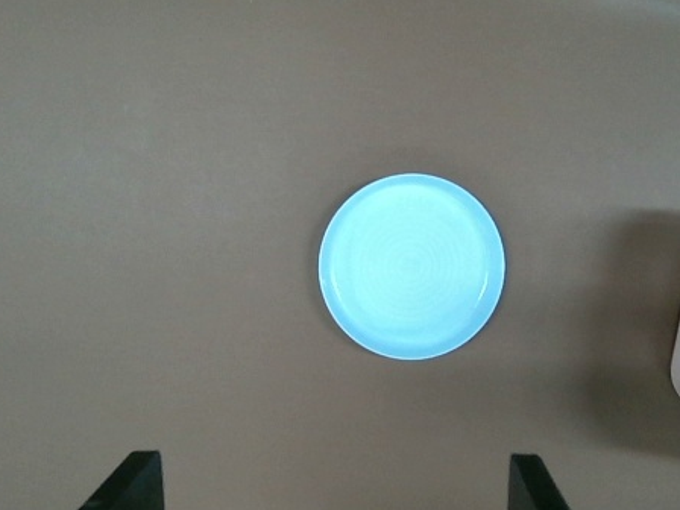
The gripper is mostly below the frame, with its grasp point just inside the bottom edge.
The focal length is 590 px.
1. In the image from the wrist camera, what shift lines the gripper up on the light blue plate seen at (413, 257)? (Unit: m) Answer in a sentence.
Pointing the fingers straight at the light blue plate seen at (413, 257) calls for a shift of 0.052 m right and 0.031 m up.
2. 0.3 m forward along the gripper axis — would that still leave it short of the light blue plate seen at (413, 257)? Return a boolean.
True
